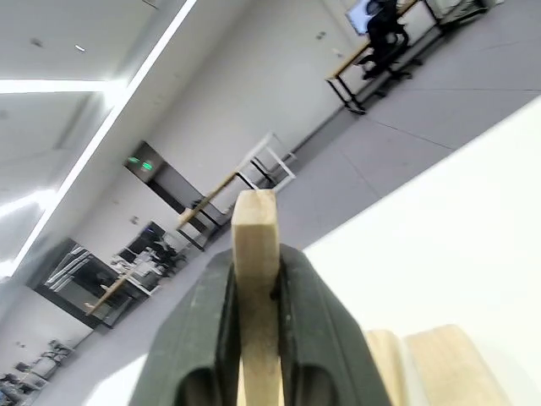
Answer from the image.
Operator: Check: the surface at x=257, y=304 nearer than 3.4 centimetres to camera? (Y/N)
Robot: N
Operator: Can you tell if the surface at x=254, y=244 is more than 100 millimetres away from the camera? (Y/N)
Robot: N
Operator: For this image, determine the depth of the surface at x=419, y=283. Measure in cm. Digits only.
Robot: 27.9
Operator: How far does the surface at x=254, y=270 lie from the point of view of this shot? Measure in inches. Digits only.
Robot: 2.8
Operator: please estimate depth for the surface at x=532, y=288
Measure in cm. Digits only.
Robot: 20.1
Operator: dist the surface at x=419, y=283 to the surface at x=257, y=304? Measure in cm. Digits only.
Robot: 26.8
